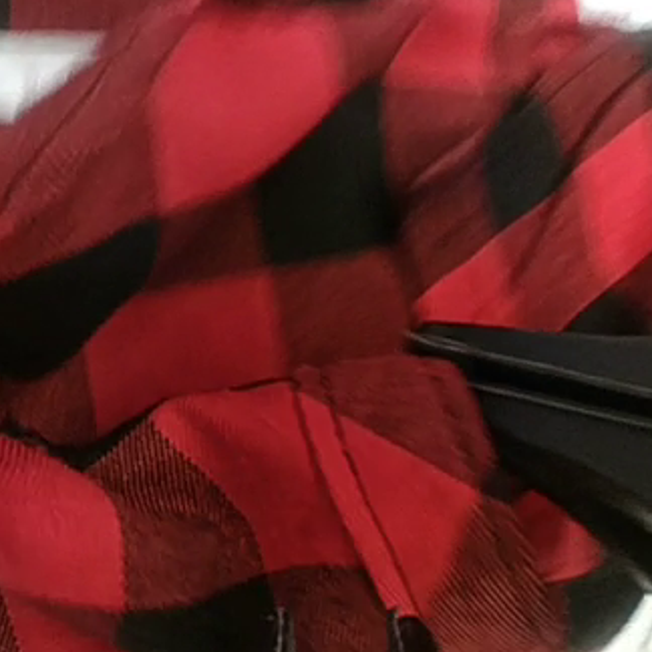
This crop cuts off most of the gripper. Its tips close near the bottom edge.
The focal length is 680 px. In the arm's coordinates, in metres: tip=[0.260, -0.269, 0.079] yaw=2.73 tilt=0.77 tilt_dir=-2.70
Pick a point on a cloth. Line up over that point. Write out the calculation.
Cloth: pixel (141, 419)
Going straight down, the gripper lands at: (277, 608)
Error right in the image ≈ -0.021 m
Error up in the image ≈ 0.035 m
Image right, in the arm's axes = (cos(yaw), sin(yaw)) = (cos(2.73), sin(2.73)) = (-0.916, 0.400)
Image up, in the arm's axes = (-sin(yaw), cos(yaw)) = (-0.400, -0.916)
Move = error right · image right + error up · image up = -0.021 · (-0.916, 0.400) + 0.035 · (-0.400, -0.916) = (0.005, -0.040) m
Goal = tip + move = (0.260, -0.269) + (0.005, -0.040) = (0.265, -0.309) m
Length of the move = √(0.005² + (-0.040)²) = 0.040 m
Lined up before the move (within 0.02 m)? 0.040 ≥ 0.02, so no
